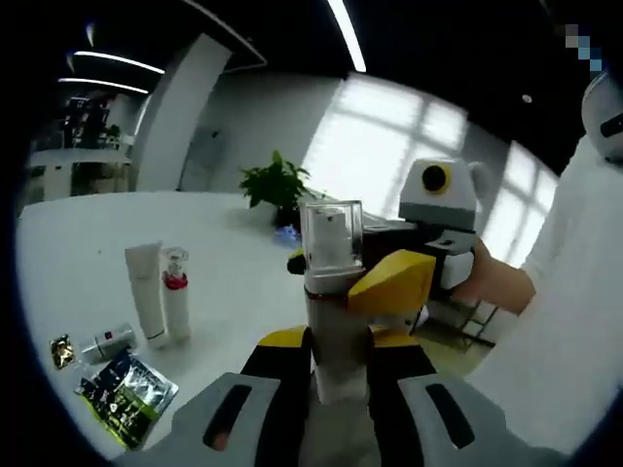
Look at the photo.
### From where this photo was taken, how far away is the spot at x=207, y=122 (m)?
2.515 m

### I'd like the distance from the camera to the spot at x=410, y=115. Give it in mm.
1941 mm

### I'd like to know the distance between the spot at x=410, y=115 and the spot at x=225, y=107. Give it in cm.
270.8 cm

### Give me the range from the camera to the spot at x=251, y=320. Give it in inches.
15.8 in

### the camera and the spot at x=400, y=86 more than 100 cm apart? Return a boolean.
true

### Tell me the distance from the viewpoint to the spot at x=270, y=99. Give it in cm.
228.4 cm

